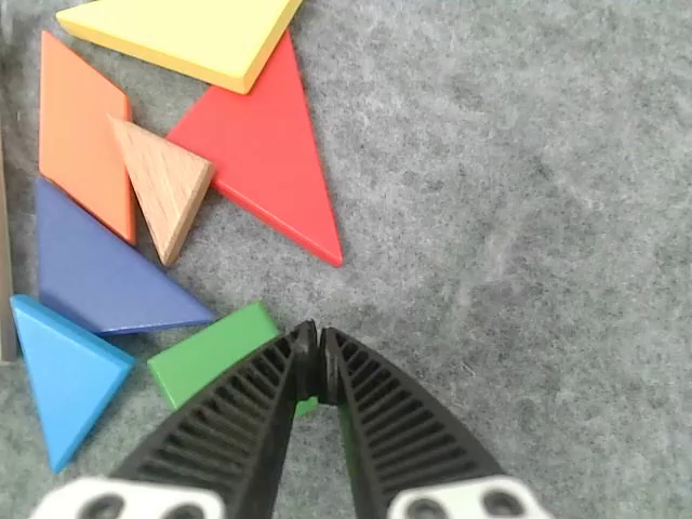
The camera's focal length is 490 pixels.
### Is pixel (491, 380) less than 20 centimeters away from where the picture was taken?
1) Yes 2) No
1

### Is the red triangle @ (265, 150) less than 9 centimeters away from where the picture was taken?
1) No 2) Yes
1

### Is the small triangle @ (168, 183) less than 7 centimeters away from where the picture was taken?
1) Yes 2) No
2

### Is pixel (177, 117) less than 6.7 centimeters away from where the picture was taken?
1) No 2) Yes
1

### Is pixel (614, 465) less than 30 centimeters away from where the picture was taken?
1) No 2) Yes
2

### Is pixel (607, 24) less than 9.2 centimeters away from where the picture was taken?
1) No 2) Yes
1

